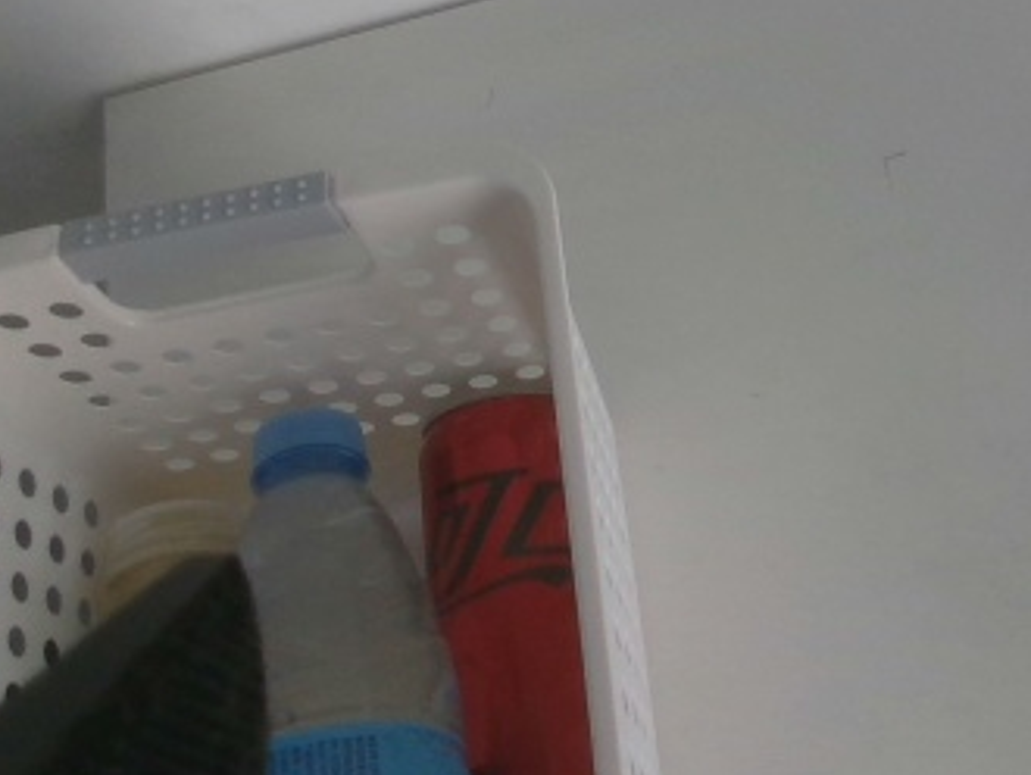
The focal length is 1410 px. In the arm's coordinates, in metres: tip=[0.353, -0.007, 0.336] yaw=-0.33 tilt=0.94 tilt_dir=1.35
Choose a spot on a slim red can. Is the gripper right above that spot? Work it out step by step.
Slim red can: pixel (507, 595)
Going straight down, the gripper lands: below the image
Gap right in the image ≈ -0.088 m
Gap up in the image ≈ 0.091 m
Image right, in the arm's axes = (cos(yaw), sin(yaw)) = (cos(-0.33), sin(-0.33)) = (0.946, -0.324)
Image up, in the arm's axes = (-sin(yaw), cos(yaw)) = (0.324, 0.946)
Move = gap right × image right + gap up × image up = -0.088 × (0.946, -0.324) + 0.091 × (0.324, 0.946) = (-0.054, 0.115) m
Target = tip + move = (0.353, -0.007) + (-0.054, 0.115) = (0.299, 0.108) m
Length of the move = √((-0.054)² + 0.115²) = 0.127 m
Lined up (within 0.02 m)? 0.127 ≥ 0.02, so no
